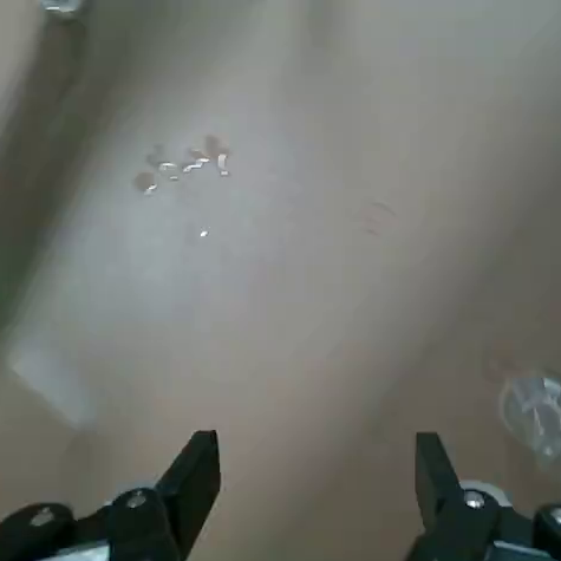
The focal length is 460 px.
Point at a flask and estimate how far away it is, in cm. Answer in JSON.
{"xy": [540, 415], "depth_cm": 52.7}
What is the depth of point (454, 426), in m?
0.56
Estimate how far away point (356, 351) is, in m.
0.58
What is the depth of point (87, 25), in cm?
66.1
